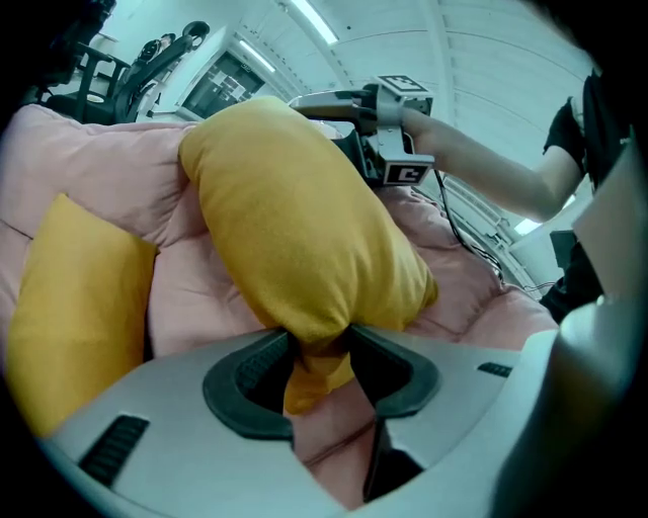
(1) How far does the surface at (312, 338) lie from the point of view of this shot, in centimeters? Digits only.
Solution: 8.0
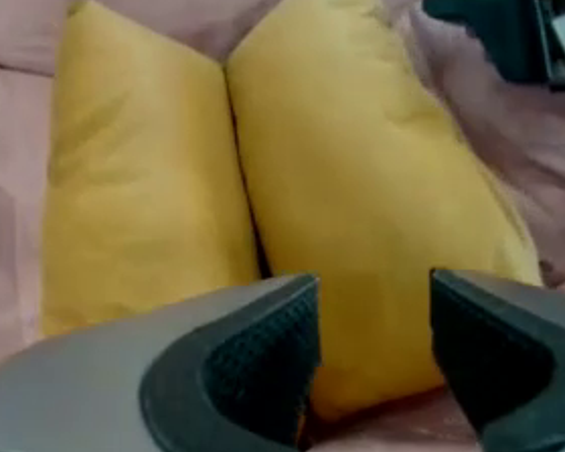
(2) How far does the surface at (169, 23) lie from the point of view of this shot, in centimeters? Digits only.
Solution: 25.3
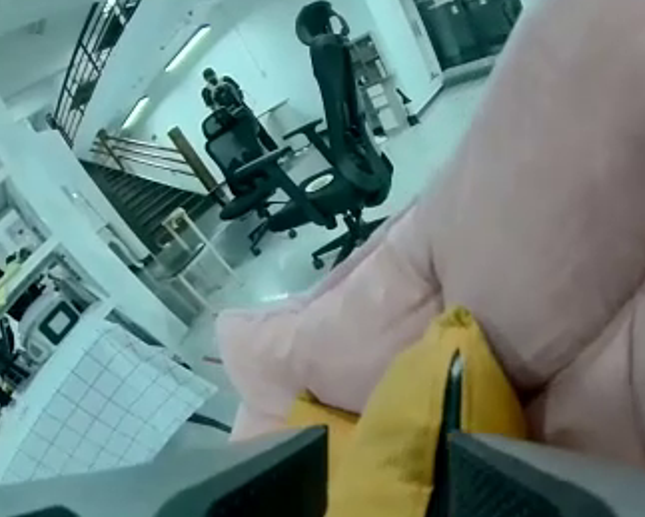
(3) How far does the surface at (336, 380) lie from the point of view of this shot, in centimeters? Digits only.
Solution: 31.3
